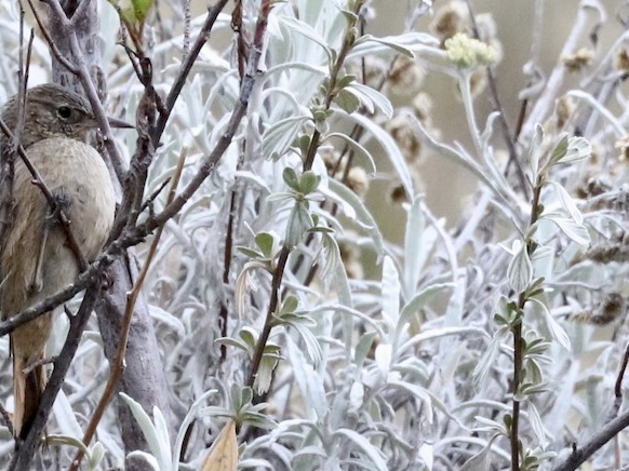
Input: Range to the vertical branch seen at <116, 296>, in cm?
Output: Approximately 77.2 cm
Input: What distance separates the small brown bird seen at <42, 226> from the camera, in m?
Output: Approximately 0.886 m
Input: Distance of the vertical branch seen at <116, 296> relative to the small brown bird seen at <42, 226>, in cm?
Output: Approximately 12.1 cm
